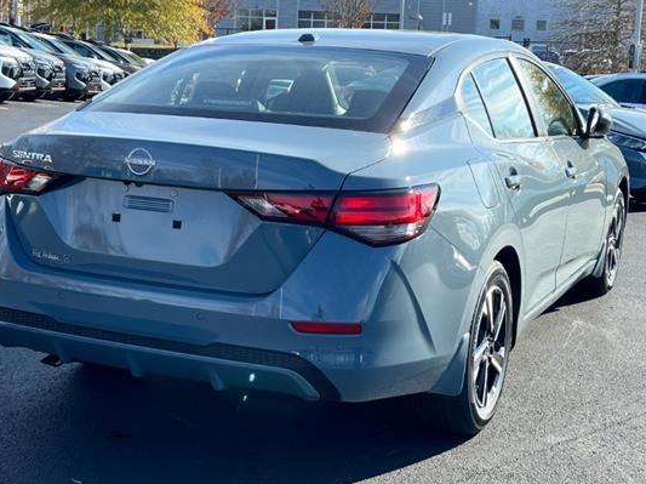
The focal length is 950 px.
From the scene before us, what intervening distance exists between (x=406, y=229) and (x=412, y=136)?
19.5 inches

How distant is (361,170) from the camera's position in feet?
10.9

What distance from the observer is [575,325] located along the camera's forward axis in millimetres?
6145

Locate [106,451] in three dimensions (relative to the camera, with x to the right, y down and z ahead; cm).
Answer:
(-91, 88, 396)

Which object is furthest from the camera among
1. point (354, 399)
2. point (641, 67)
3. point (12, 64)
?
point (641, 67)

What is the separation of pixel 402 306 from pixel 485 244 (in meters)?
0.65

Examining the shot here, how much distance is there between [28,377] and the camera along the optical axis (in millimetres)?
4801

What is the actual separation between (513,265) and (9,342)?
225 centimetres

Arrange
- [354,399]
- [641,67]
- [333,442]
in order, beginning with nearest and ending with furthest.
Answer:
1. [354,399]
2. [333,442]
3. [641,67]

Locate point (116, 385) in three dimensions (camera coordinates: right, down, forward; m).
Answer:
(-1.03, 0.72, 4.74)

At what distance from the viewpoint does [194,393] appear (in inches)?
183

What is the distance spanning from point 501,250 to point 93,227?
1.73m

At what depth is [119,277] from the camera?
138 inches

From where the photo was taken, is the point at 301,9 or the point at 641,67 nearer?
the point at 641,67

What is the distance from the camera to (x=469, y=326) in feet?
12.4

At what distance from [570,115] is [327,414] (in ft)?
8.21

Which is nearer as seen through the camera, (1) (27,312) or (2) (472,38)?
(1) (27,312)

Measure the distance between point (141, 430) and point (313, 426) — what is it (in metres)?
0.77

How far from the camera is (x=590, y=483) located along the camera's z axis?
3784mm

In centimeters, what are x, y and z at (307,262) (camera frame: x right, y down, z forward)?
(-5, 7, 327)

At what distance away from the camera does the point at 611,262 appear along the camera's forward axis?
22.9 ft

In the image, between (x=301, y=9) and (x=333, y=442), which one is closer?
(x=333, y=442)

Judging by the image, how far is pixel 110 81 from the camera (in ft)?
88.8
